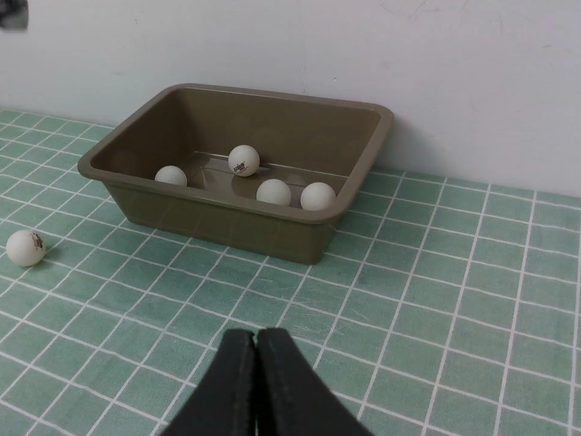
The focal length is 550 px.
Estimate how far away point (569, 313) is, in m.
0.497
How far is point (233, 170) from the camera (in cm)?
70.9
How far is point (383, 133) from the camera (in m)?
0.602
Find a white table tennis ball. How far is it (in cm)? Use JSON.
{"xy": [25, 247], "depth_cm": 60.5}
